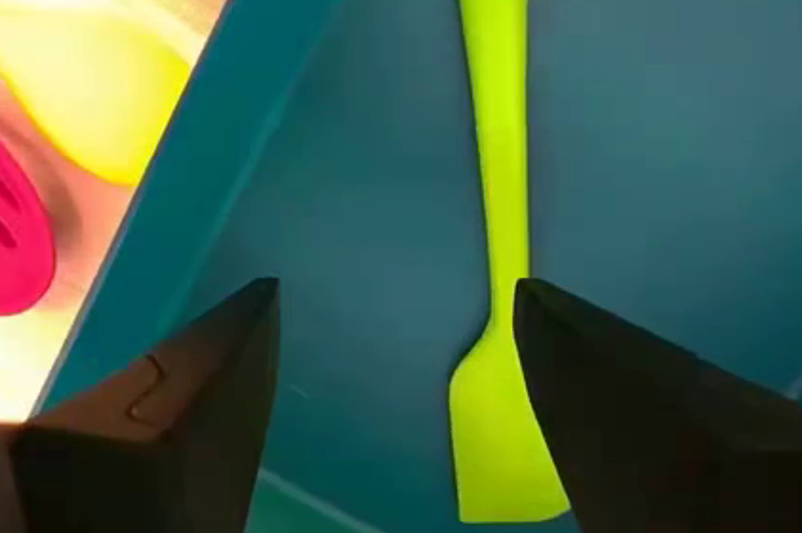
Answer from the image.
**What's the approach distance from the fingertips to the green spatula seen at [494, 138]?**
I'd say 0.058 metres.

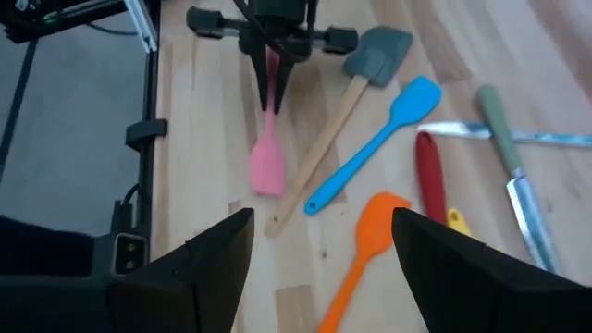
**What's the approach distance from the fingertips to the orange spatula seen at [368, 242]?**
I'd say 0.155 metres.

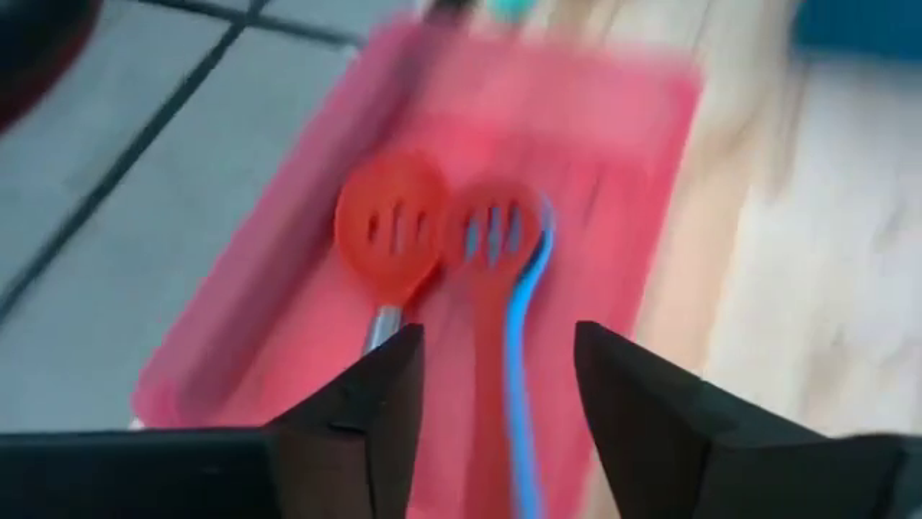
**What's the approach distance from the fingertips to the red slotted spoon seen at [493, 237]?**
I'd say 0.132 metres.

